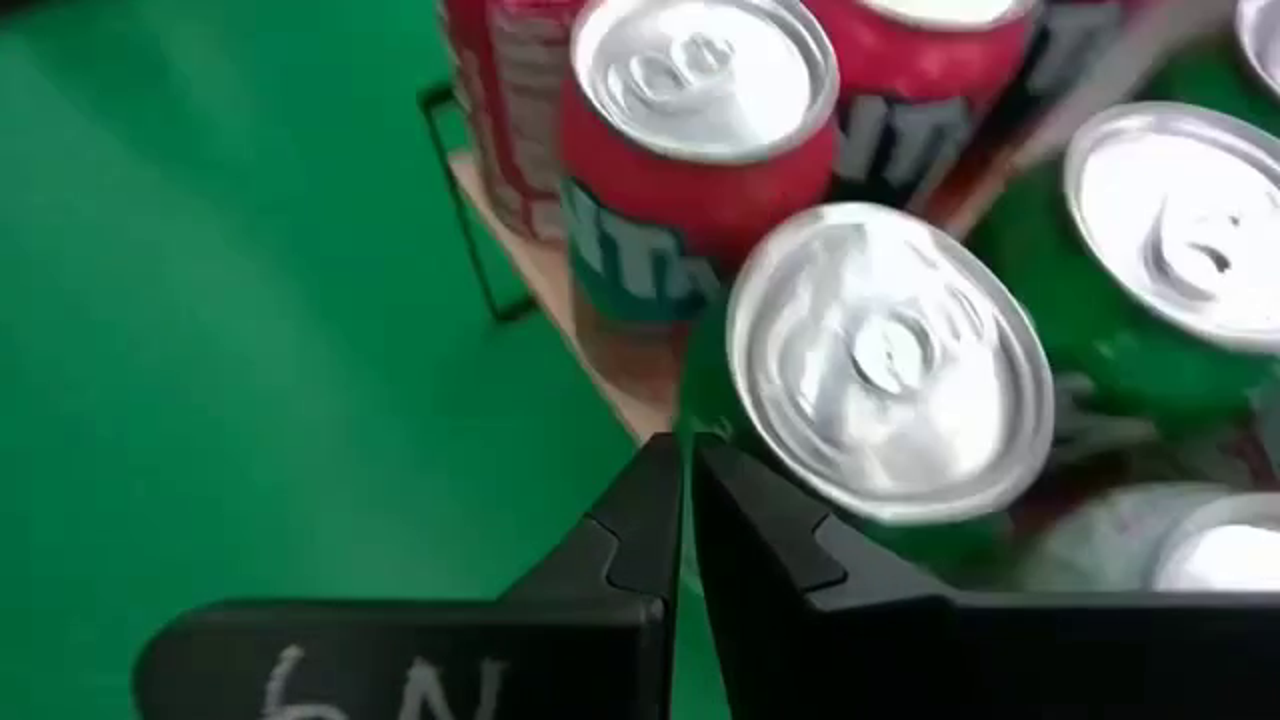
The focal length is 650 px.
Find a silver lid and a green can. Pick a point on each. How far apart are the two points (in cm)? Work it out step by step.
Silver lid: at (891, 369), depth ~ 10.5 cm
Green can: at (1127, 239), depth ~ 11.7 cm
Difference in the image plane ~ 5.3 cm
Depth difference = 11.7 - 10.5 = 1.2 cm
Total distance = sqrt(difference in the image plane**2 + depth difference**2) = sqrt(5.3**2 + 1.2**2) = 5.4 cm
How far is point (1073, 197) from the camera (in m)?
0.120
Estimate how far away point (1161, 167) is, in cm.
12.3
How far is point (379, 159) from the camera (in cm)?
45.5
